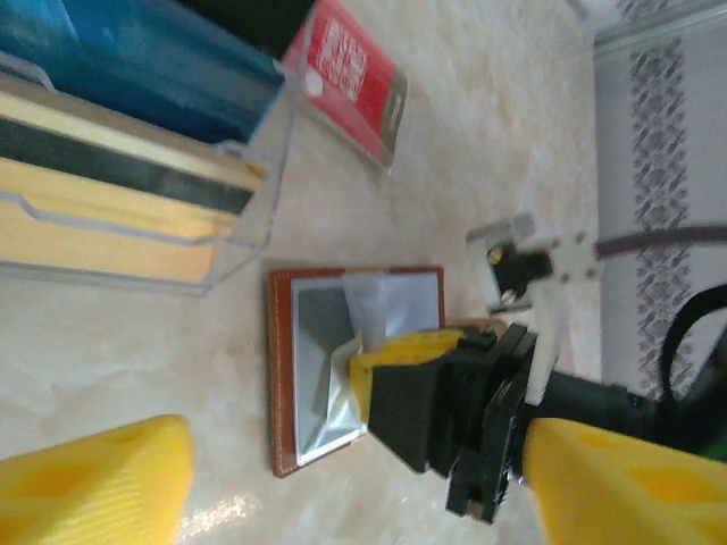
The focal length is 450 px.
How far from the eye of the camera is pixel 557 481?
80 millimetres

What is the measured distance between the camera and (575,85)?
623 mm

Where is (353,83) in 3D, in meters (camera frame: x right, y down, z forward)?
(-0.001, -0.115, 0.265)

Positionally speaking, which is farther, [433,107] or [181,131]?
[433,107]

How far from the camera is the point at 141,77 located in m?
0.137

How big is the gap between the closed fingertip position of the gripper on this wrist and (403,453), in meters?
0.140

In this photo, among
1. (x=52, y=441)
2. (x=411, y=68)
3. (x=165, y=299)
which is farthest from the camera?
(x=411, y=68)

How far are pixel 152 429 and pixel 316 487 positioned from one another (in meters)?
0.186

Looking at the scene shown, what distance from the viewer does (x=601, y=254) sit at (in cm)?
16.0

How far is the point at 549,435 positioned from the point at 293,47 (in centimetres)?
21.2

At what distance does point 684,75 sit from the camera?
68.3 cm

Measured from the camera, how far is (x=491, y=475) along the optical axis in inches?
7.11

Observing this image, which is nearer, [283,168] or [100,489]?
[100,489]

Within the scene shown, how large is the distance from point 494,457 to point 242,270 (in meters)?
0.138

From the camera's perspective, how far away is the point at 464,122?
0.382 metres

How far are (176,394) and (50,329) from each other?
0.182 feet

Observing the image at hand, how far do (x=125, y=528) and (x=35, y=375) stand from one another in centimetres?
11.3

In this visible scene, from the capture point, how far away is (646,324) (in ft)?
2.289

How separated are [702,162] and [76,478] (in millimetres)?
842

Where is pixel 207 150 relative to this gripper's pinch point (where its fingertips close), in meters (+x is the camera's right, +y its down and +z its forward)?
(-0.051, -0.077, 0.056)

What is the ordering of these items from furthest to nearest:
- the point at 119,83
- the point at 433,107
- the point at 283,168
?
the point at 433,107 → the point at 283,168 → the point at 119,83

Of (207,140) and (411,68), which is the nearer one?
(207,140)

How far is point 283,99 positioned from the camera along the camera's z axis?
0.775 ft

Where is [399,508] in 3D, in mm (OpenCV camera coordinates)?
(29, 155, 298)

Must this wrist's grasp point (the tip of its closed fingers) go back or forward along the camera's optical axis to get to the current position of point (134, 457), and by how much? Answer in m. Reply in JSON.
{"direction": "back", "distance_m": 0.022}

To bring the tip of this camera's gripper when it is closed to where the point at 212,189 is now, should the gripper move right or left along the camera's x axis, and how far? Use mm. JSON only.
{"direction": "left", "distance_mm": 51}

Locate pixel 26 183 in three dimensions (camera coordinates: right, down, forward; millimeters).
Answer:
(-94, -27, 126)
